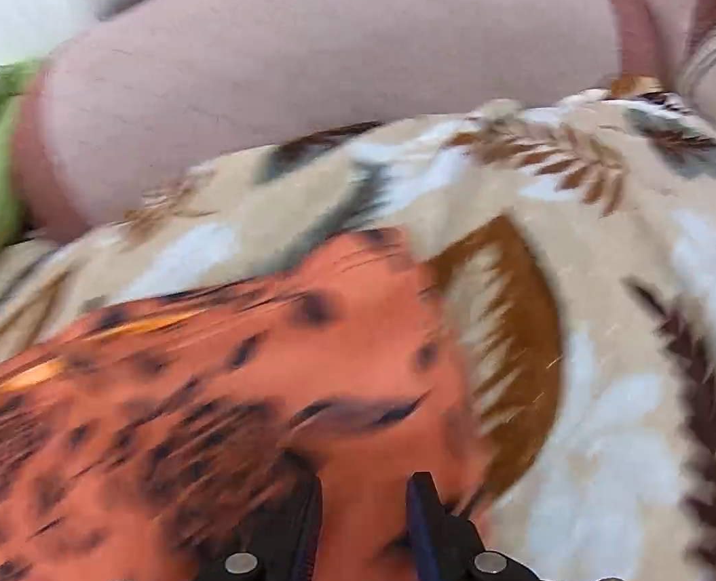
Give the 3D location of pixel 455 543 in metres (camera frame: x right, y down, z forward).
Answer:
(0.022, 0.056, 0.079)

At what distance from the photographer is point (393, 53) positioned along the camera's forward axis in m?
0.368

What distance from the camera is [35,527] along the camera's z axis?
0.132 metres

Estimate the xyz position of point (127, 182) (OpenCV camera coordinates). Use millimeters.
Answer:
(-242, -127, 390)

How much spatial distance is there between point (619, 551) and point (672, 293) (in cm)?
14.0

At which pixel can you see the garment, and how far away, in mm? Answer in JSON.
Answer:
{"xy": [134, 439], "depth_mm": 160}

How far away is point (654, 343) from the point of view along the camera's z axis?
0.164 m

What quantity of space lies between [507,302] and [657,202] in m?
0.141

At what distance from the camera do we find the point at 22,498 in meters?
0.146

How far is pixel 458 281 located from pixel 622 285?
0.090 meters

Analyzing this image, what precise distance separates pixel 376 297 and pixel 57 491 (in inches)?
7.14

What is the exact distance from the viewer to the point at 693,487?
0.114 metres

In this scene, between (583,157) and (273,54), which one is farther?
(273,54)

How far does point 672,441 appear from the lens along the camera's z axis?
0.429 ft

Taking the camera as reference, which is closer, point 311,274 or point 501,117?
point 311,274

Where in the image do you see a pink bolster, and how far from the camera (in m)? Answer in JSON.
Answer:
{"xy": [324, 93], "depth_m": 0.378}

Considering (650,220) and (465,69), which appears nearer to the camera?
(650,220)

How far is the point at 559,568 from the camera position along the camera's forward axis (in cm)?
11.1

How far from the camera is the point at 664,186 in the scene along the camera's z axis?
225 mm
